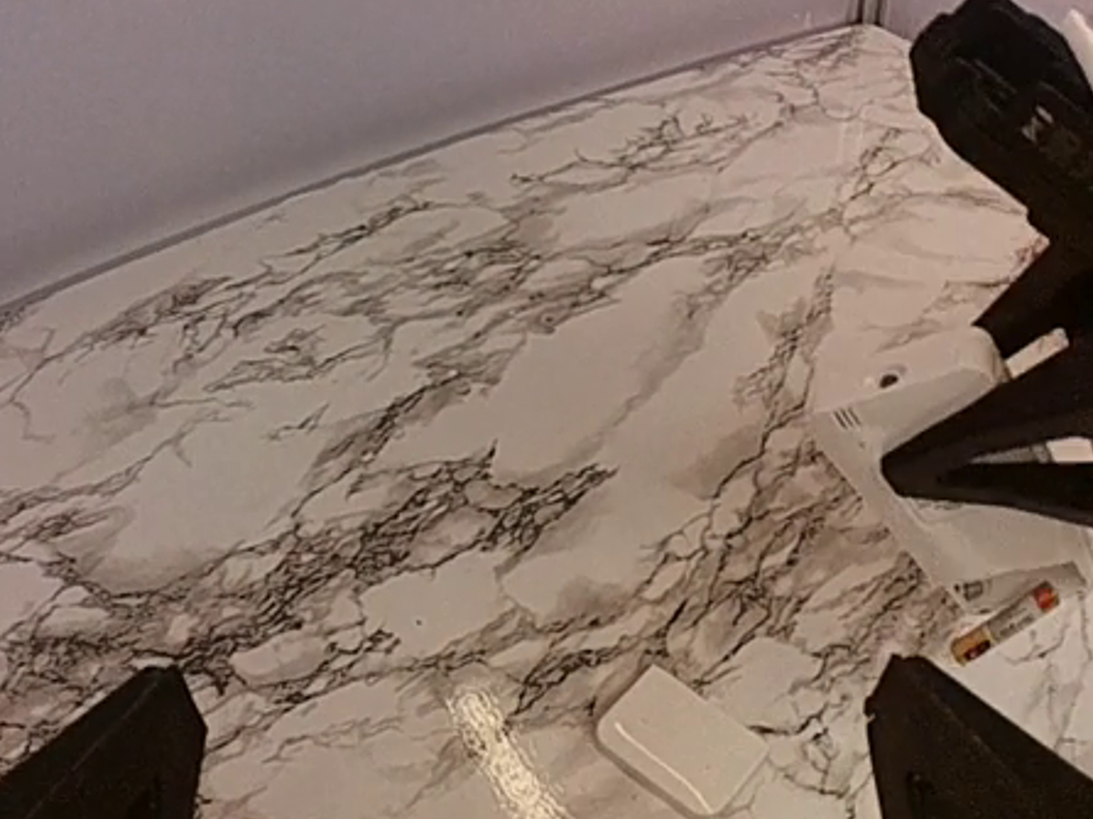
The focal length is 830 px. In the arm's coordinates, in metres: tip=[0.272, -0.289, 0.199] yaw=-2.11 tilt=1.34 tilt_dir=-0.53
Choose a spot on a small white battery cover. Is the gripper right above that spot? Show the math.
Small white battery cover: at (665, 734)
Spot straight below the gripper: below the picture
Error right in the picture ≈ 0.037 m
Error up in the picture ≈ 0.069 m
Picture right, in the arm's axes = (cos(yaw), sin(yaw)) = (cos(-2.11), sin(-2.11)) = (-0.513, -0.858)
Picture up, in the arm's axes = (-sin(yaw), cos(yaw)) = (0.858, -0.513)
Move = error right * picture right + error up * picture up = 0.037 * (-0.513, -0.858) + 0.069 * (0.858, -0.513) = (0.040, -0.067) m
Goal = tip + move = (0.272, -0.289) + (0.040, -0.067) = (0.312, -0.356) m
Distance to move = sqrt(0.040^2 + (-0.067)^2) = 0.078 m
Lined up (within 0.02 m)? 0.078 >= 0.02, so no
